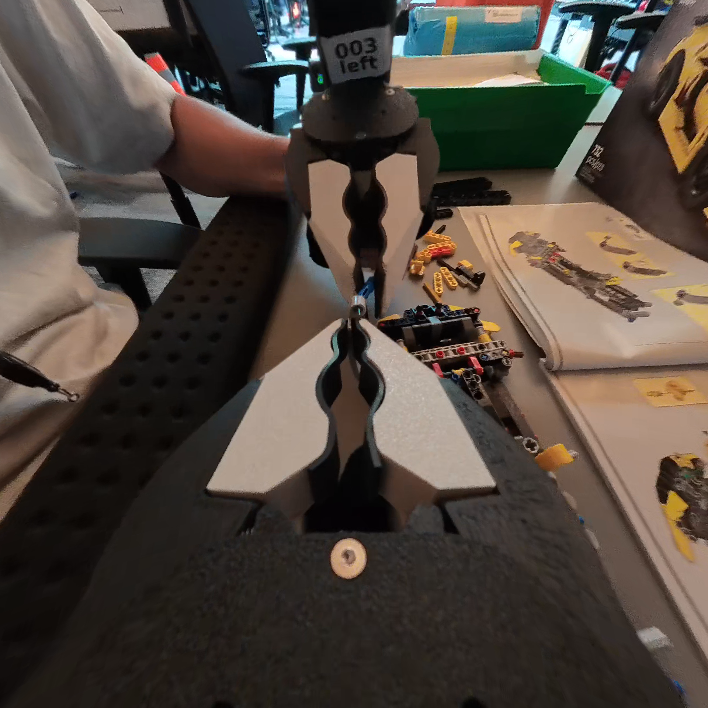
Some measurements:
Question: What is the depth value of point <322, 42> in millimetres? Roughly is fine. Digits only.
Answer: 165

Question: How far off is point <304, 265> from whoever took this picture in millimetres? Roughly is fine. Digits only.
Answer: 324

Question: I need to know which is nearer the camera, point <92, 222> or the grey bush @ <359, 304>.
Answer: grey bush @ <359, 304>

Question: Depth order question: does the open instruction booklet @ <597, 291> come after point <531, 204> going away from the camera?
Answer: No.

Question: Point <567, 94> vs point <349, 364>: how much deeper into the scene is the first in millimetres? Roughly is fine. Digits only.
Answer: 144

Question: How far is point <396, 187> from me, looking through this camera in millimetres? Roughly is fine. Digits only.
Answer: 167

